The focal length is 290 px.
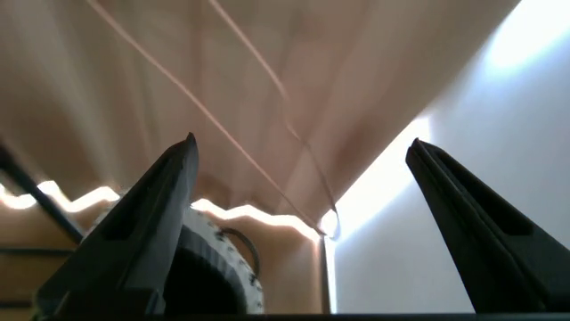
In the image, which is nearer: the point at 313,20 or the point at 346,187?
the point at 313,20

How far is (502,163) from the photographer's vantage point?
51.1cm

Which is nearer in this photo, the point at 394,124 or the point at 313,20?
the point at 313,20

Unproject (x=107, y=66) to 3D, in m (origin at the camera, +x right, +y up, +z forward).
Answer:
(-0.360, 0.192, 0.575)

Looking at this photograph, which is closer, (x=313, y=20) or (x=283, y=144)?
(x=313, y=20)

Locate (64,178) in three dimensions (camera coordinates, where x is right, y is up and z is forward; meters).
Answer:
(-0.727, -0.056, 0.934)

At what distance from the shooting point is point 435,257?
0.623 meters

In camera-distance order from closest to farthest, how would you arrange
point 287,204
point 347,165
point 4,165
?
1. point 4,165
2. point 347,165
3. point 287,204

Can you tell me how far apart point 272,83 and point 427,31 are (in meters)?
0.311

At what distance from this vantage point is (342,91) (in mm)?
640

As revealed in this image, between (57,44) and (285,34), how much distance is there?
1.324 feet

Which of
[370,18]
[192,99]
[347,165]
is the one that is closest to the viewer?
[370,18]

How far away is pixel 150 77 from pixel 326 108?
1.293 feet

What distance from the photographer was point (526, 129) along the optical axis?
482 mm

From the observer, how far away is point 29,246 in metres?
0.956

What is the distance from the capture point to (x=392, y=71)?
596 millimetres

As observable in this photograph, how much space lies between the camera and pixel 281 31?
0.517 metres

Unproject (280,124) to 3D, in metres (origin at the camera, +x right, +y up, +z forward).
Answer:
(-0.013, 0.096, 0.745)

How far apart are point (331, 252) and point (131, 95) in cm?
85.0

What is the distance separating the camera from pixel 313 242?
1219 mm

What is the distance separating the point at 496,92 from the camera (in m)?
0.540

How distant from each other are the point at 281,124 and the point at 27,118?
630 millimetres

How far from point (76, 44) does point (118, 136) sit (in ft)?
0.953
